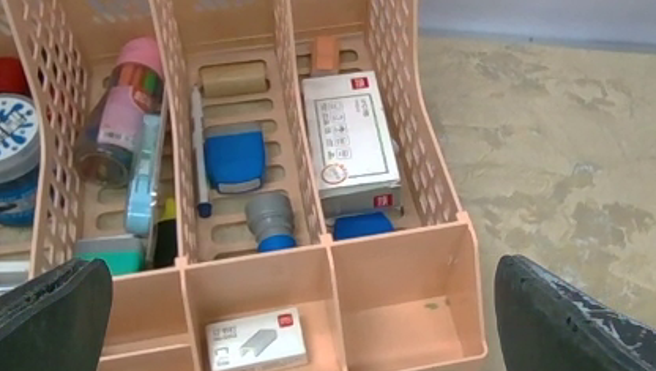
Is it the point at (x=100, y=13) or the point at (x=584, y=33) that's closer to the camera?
The point at (x=100, y=13).
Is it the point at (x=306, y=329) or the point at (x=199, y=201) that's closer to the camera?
The point at (x=306, y=329).
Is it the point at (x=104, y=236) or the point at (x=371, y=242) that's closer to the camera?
The point at (x=371, y=242).
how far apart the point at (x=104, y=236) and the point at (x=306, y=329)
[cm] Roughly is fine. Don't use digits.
Seventeen centimetres.
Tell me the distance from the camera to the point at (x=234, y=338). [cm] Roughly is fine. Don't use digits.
Thirty-nine centimetres.
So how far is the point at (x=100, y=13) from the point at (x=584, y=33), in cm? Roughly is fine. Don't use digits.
Forty-two centimetres.
